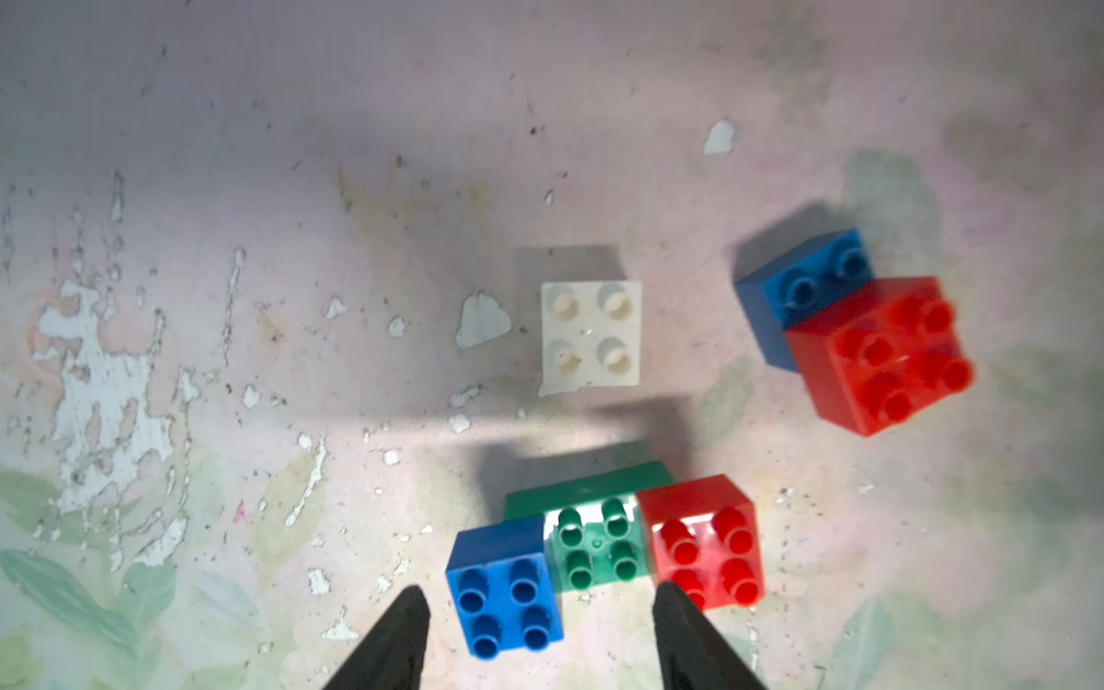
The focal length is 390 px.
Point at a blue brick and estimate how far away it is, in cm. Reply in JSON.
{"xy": [500, 581], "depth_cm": 12.1}
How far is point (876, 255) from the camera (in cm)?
13.6
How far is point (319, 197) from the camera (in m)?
0.13
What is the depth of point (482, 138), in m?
0.13
